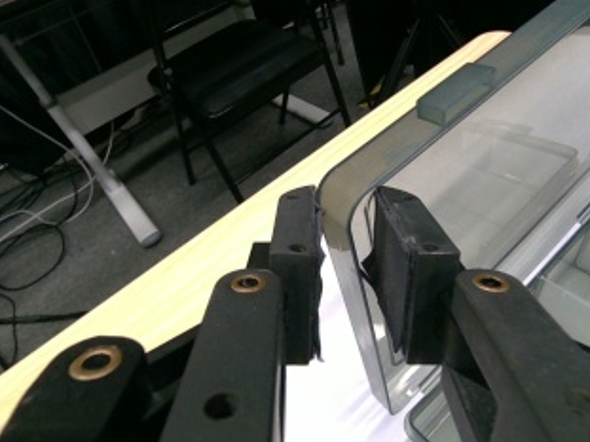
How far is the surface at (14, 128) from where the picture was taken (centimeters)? 147.4
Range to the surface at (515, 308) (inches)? 2.4
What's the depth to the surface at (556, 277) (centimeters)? 23.1
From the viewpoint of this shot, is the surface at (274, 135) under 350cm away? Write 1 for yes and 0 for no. 1
